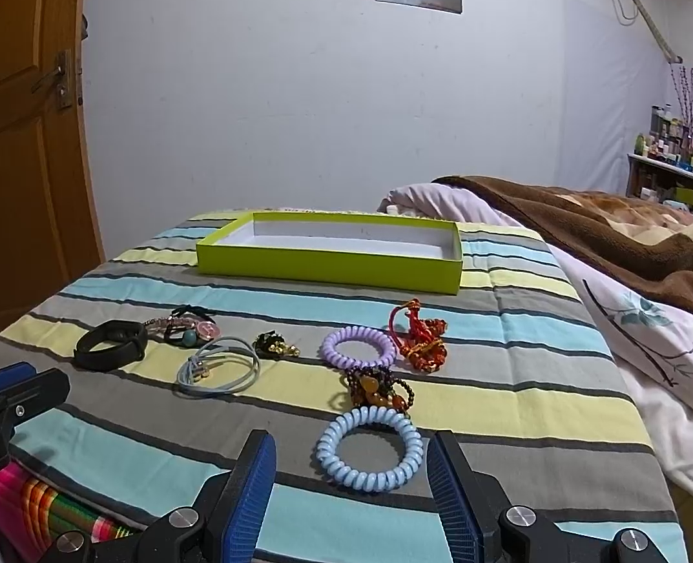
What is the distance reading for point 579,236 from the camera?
686 mm

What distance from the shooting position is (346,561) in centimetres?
13.0

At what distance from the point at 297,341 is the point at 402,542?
17.7 centimetres

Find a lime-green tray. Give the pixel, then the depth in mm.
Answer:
[325, 268], 385 mm

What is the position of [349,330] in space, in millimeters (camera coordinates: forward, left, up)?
(296, -2, -37)

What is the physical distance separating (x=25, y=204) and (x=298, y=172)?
99.0 centimetres

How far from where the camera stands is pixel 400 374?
0.258 metres

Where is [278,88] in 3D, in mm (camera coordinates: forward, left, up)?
(1341, 249, 723)

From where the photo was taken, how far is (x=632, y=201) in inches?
40.58

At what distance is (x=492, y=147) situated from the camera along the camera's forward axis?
166.1 cm

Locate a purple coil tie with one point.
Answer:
(358, 347)

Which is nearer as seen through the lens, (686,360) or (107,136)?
(686,360)

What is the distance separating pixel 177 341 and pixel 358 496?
19.8 cm

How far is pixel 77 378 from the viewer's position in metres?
0.245

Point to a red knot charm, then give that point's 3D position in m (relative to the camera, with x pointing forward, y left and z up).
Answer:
(419, 336), at (0.285, -0.053, -0.040)

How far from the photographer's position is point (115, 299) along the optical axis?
371mm

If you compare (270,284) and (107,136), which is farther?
(107,136)

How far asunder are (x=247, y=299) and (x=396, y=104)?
4.482ft

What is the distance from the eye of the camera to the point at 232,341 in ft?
0.973

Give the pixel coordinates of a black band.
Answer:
(110, 347)

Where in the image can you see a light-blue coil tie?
(370, 449)
